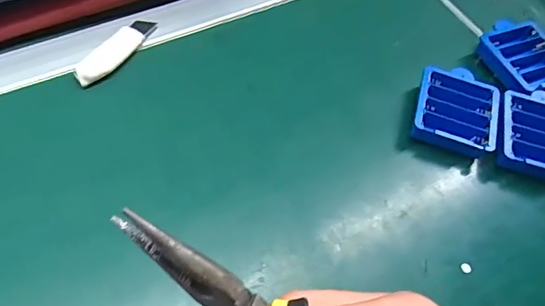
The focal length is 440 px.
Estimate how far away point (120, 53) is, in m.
0.355
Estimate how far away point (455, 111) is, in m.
0.353
